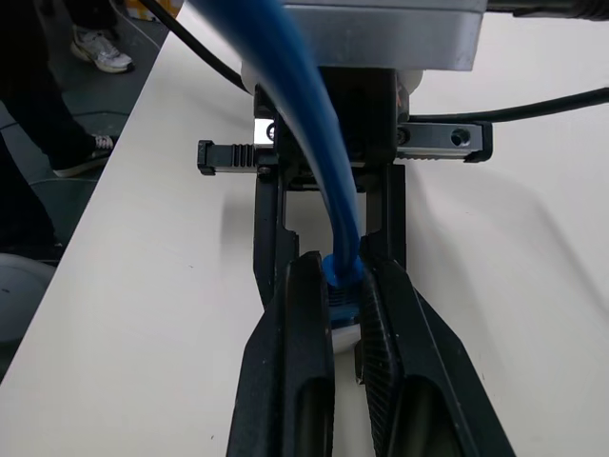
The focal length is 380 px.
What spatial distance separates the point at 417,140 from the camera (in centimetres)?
12.0

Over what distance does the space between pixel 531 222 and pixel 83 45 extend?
1256mm

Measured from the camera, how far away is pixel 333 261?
87 millimetres

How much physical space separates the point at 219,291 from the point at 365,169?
0.079 metres

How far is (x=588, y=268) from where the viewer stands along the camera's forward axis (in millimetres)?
174

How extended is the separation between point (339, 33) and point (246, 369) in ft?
0.220

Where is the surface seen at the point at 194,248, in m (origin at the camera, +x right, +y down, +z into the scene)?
(-0.048, 0.007, 0.168)

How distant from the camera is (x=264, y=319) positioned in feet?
0.234

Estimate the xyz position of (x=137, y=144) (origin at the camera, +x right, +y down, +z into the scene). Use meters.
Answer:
(-0.089, -0.049, 0.203)

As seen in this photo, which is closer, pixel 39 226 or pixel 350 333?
pixel 350 333

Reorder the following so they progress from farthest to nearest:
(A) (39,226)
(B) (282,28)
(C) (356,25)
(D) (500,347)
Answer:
(A) (39,226) → (D) (500,347) → (C) (356,25) → (B) (282,28)

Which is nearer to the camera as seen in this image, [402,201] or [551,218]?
[402,201]

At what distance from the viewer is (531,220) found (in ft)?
0.619

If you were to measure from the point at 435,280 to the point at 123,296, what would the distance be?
13.4cm

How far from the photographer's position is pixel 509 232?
183 millimetres

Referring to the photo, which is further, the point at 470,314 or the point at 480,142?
the point at 470,314

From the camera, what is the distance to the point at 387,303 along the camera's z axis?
0.233 feet

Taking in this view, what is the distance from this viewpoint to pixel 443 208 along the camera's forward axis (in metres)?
0.189

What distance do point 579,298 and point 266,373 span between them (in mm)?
165

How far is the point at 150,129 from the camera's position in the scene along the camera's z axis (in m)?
0.209

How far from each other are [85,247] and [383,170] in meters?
0.134

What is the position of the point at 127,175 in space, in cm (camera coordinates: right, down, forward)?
(-8.9, -2.9, 19.1)

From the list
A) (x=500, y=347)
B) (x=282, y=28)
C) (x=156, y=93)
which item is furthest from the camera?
(x=156, y=93)
